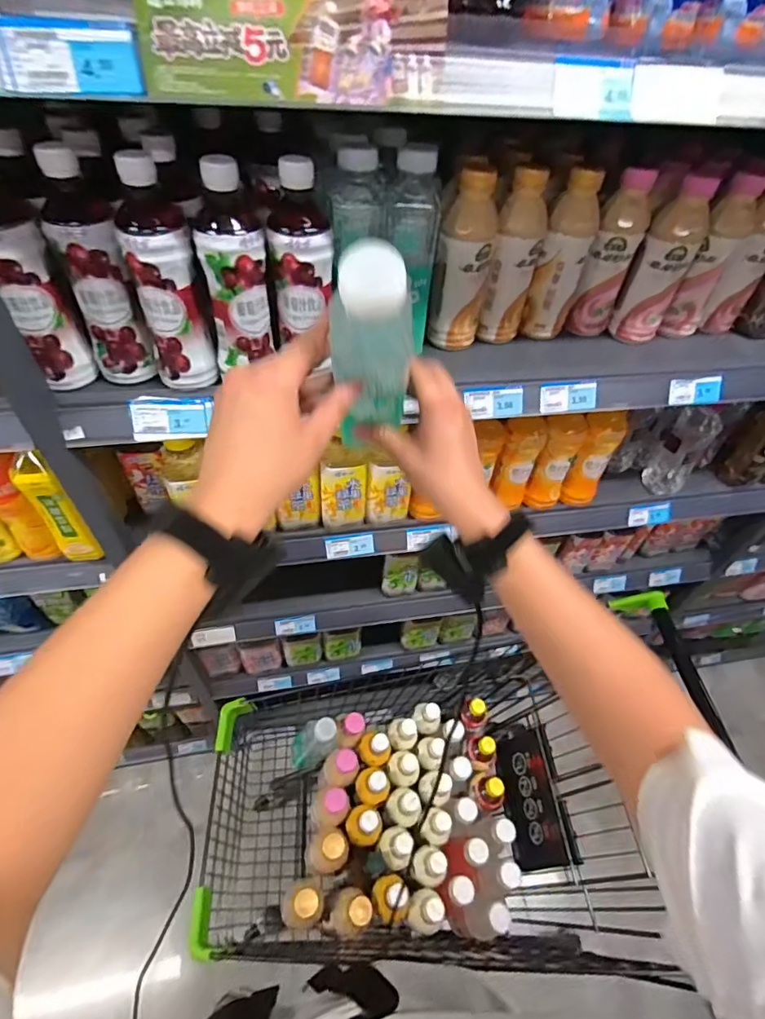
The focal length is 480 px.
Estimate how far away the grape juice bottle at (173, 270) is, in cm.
47.9
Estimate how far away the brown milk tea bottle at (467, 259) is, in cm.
58.2
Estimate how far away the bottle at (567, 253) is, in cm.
62.4
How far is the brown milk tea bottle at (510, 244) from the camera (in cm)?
59.3
